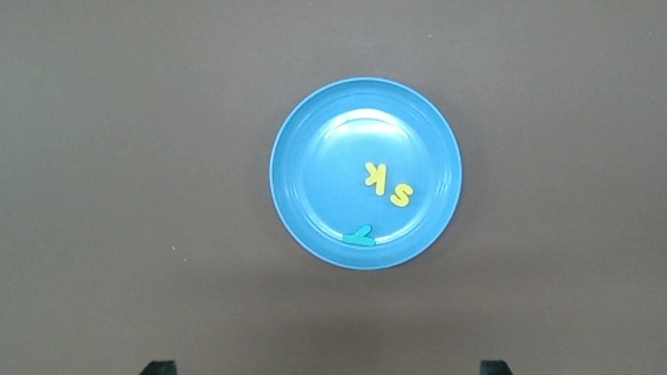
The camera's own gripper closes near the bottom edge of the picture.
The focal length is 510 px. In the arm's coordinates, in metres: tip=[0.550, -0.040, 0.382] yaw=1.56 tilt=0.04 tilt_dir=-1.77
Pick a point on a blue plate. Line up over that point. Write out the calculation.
Blue plate: pixel (365, 159)
Spot straight below the gripper: (368, 207)
Gap right in the image ≈ -0.002 m
Gap up in the image ≈ 0.051 m
Image right, in the arm's axes = (cos(yaw), sin(yaw)) = (cos(1.56), sin(1.56)) = (0.011, 1.000)
Image up, in the arm's axes = (-sin(yaw), cos(yaw)) = (-1.000, 0.011)
Move = gap right × image right + gap up × image up = -0.002 × (0.011, 1.000) + 0.051 × (-1.000, 0.011) = (-0.051, -0.001) m
New position = tip + move = (0.550, -0.040) + (-0.051, -0.001) = (0.499, -0.041) m
Distance to move = √((-0.051)² + (-0.001)²) = 0.051 m
Already lined up (within 0.02 m)? 0.051 ≥ 0.02, so no
